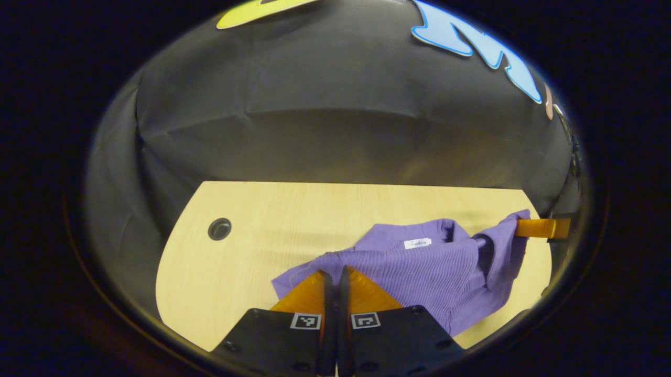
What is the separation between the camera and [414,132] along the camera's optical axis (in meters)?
0.276

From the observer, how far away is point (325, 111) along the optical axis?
0.261 meters

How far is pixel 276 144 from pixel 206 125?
0.615 feet

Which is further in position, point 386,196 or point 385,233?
point 386,196

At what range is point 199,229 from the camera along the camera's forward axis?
27.4cm

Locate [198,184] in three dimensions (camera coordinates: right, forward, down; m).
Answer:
(-0.441, 0.406, -0.037)

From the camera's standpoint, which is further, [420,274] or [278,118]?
[278,118]

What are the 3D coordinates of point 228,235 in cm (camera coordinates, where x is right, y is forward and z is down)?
(-21.2, 27.5, 9.3)

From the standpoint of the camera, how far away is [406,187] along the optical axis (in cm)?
37.8

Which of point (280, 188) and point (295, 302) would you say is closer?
point (295, 302)

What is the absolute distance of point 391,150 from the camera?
1.029 ft

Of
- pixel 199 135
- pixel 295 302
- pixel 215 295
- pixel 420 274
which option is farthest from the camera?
pixel 199 135

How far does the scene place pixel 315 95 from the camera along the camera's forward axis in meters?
0.237

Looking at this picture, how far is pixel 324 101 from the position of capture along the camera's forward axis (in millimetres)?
247

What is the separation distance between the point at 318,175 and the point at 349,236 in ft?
0.555

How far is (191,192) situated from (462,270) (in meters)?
0.735

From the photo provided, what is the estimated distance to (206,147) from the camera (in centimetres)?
31.2

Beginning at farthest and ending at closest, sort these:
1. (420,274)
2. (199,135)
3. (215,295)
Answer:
(199,135), (215,295), (420,274)

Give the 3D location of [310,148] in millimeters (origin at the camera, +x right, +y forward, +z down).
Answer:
(-51, 321, -104)

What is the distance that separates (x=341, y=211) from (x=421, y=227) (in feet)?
0.516

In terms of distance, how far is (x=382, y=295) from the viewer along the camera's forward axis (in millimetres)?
86

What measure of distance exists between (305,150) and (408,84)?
24.5cm

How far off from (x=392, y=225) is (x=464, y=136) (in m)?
0.268
